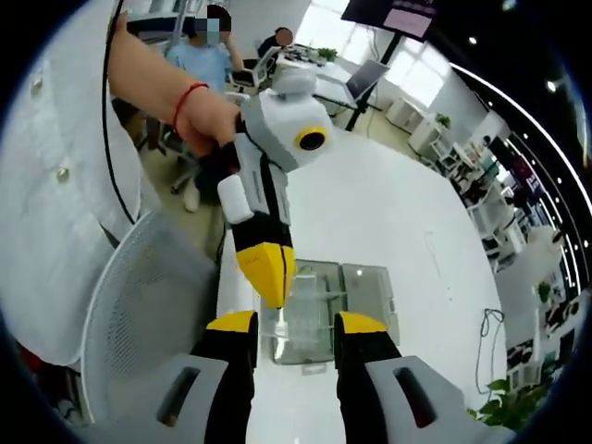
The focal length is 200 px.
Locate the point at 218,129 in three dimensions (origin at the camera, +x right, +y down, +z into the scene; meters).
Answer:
(-0.064, -0.080, 0.138)

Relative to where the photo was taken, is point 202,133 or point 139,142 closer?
point 202,133

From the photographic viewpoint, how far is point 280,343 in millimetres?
257

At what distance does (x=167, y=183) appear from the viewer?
46.29 inches

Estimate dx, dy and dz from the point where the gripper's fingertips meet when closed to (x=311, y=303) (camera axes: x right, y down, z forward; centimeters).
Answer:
(2.0, 6.8, 18.4)

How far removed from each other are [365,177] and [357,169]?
0.036 m

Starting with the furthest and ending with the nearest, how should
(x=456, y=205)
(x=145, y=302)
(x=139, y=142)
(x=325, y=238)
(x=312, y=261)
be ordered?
1. (x=139, y=142)
2. (x=456, y=205)
3. (x=325, y=238)
4. (x=312, y=261)
5. (x=145, y=302)

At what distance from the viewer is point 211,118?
0.463 ft

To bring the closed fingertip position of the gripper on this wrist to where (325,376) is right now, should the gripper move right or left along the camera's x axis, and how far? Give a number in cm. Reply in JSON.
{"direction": "right", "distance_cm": 4.1}

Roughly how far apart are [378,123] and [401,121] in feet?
3.064

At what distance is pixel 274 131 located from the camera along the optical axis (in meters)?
0.135

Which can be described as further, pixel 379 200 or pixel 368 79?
pixel 368 79

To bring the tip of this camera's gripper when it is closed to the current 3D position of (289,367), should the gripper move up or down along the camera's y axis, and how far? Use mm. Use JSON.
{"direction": "down", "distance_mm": 152}

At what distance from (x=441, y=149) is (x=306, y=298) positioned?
3664mm

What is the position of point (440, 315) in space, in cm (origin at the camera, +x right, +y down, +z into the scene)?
(37.5, 23.3, 36.8)

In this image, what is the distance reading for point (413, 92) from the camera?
11.446ft

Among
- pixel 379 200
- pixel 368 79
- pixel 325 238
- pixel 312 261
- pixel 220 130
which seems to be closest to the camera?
pixel 220 130

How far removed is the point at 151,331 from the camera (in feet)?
0.514

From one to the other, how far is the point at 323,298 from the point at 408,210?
0.434m

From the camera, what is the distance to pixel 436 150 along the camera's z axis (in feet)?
8.611

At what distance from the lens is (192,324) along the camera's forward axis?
0.754 ft

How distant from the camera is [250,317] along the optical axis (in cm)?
9.6

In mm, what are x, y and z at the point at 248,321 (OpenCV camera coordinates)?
(-25, 50, 92)

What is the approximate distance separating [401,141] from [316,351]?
13.444 feet

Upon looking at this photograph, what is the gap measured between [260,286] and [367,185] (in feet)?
1.690

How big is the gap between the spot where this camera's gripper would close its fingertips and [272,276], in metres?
0.035

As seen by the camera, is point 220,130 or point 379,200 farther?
point 379,200
